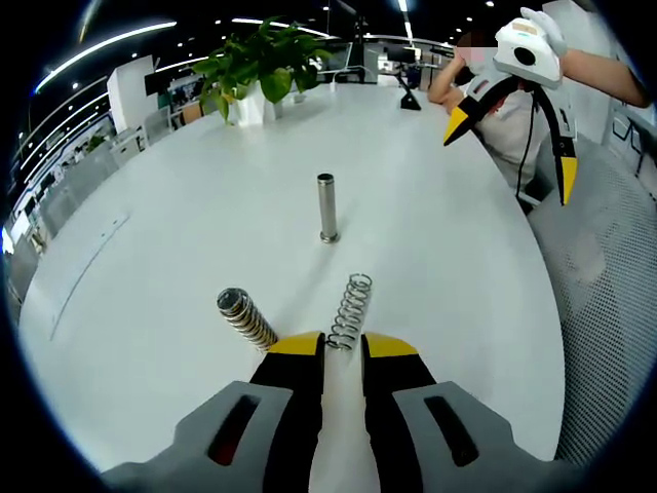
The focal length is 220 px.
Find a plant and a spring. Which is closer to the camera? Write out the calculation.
Plant: at (274, 59), depth ≈ 35.1 cm
Spring: at (347, 323), depth ≈ 13.1 cm
Comparison: 13.1 < 35.1
Answer: spring
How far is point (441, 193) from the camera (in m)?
0.234
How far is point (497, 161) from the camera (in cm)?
68.3
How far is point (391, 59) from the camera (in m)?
3.504
